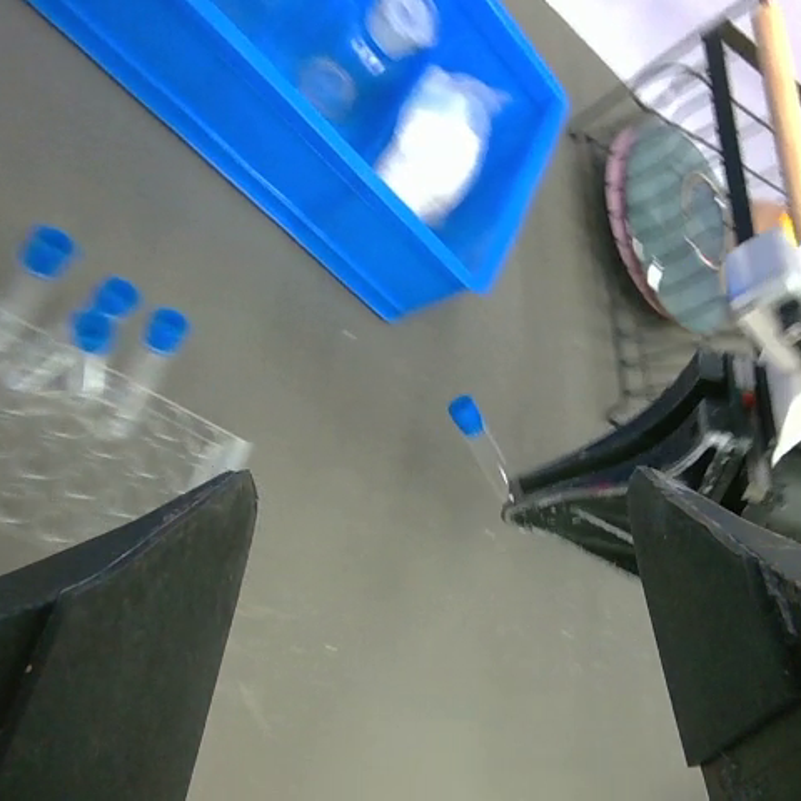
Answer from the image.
(1) If this image were displayed normally, would the part of the blue bin at [209, 62] show up on the left or right half?
Solution: left
(2) Which half of the picture would contain the part of the blue bin at [209, 62], left or right, after a flip that keeps the top and bottom edges where they are?
Solution: right
